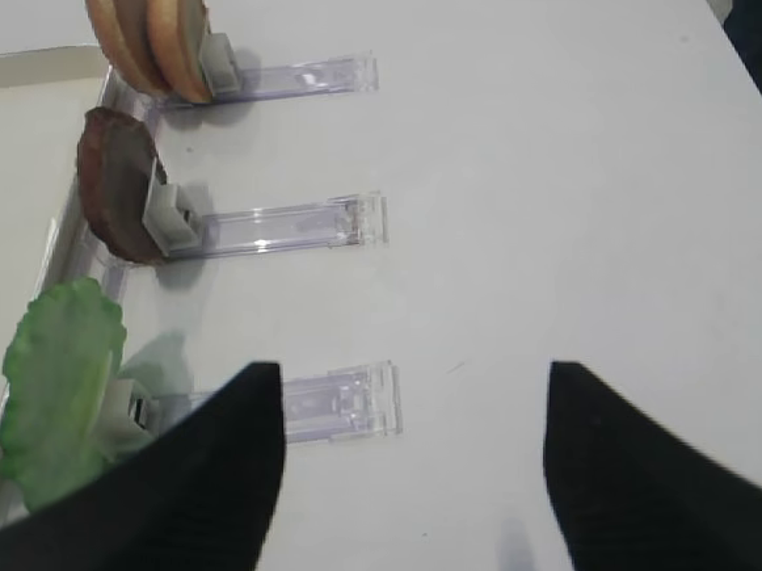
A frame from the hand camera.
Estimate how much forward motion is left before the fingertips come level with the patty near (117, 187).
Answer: ~23.7 cm
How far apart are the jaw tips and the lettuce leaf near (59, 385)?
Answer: ~22.2 cm
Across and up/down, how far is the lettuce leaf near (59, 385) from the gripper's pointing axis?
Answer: Left 15.3 cm / down 8.1 cm
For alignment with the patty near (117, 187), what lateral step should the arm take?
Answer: Left 15.9 cm
